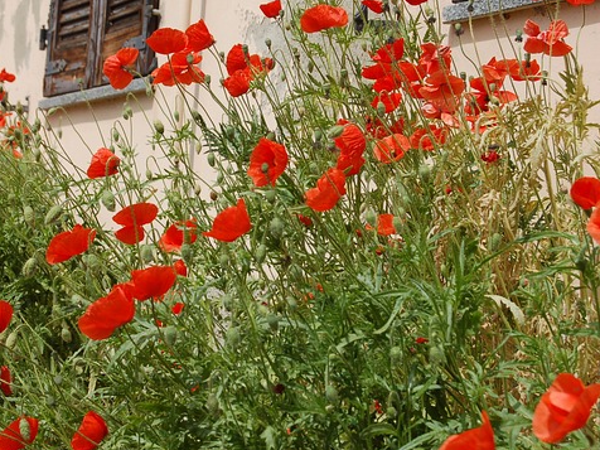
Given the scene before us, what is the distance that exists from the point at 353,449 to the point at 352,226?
70cm

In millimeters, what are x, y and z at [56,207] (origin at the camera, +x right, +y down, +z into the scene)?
(-531, -38, 2342)

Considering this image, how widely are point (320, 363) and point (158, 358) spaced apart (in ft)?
1.05

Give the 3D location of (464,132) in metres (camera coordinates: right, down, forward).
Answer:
(0.40, -0.22, 2.64)

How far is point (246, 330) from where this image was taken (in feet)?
7.06

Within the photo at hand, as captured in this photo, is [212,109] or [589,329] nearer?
[589,329]

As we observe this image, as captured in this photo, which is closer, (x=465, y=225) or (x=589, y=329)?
(x=589, y=329)

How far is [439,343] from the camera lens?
6.07 feet

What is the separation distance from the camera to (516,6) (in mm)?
3430

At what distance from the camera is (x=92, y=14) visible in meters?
6.55

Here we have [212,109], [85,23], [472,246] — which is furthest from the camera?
[85,23]

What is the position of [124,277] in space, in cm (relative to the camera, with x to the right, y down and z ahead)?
(-45, 13, 273)

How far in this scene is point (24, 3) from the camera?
24.5ft

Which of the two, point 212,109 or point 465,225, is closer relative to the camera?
point 465,225

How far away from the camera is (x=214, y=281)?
2.38m

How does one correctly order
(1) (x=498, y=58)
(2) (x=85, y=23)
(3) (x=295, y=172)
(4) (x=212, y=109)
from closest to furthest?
1. (3) (x=295, y=172)
2. (1) (x=498, y=58)
3. (4) (x=212, y=109)
4. (2) (x=85, y=23)

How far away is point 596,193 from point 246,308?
685 mm

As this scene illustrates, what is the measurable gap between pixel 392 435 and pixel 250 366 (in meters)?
0.30

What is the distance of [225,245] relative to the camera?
2.29 metres

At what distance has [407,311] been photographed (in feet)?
6.50

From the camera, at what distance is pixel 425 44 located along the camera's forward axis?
283 cm

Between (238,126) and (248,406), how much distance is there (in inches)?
48.4

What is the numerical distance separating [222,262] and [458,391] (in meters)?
0.51
